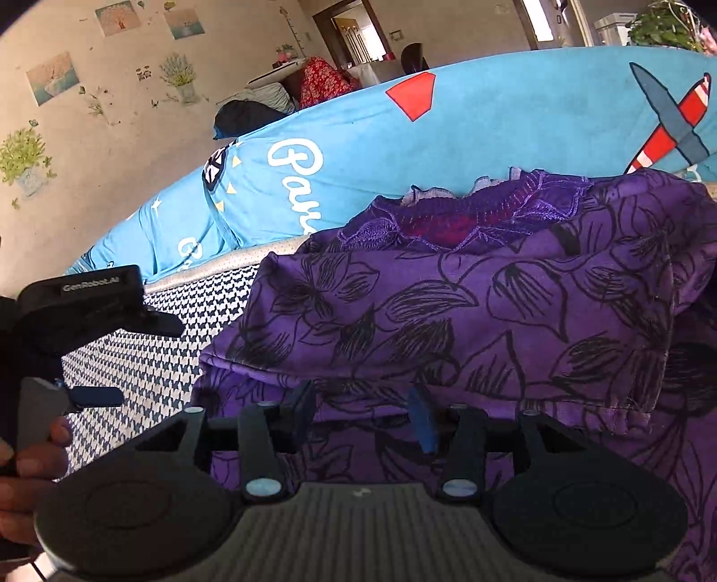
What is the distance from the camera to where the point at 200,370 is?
32.3cm

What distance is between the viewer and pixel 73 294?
12.9 centimetres

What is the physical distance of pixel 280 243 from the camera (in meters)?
0.444

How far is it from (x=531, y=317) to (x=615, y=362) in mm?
58

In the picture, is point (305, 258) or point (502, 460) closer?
point (502, 460)

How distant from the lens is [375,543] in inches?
1.68

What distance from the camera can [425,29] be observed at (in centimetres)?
290.5

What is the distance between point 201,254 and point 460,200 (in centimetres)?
46.3

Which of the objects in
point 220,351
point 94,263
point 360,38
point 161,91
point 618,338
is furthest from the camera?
point 360,38

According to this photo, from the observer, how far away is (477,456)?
6.5cm

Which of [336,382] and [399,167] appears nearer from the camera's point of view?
[336,382]

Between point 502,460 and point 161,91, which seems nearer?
point 502,460

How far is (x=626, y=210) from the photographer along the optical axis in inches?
7.35

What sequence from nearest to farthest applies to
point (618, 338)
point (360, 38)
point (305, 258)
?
1. point (618, 338)
2. point (305, 258)
3. point (360, 38)

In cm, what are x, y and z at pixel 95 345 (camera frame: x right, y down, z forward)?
(-57.6, 7.6, 55.5)

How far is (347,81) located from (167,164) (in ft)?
3.939

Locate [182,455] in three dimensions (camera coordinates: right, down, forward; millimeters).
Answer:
(-39, 32, 61)

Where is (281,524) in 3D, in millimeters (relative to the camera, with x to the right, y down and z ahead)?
(-13, 35, 46)

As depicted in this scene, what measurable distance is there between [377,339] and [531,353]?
10.3cm

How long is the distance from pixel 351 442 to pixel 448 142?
311 millimetres

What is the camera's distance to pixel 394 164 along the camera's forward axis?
0.357m

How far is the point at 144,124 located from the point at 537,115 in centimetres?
218.8

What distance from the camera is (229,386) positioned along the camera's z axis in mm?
270
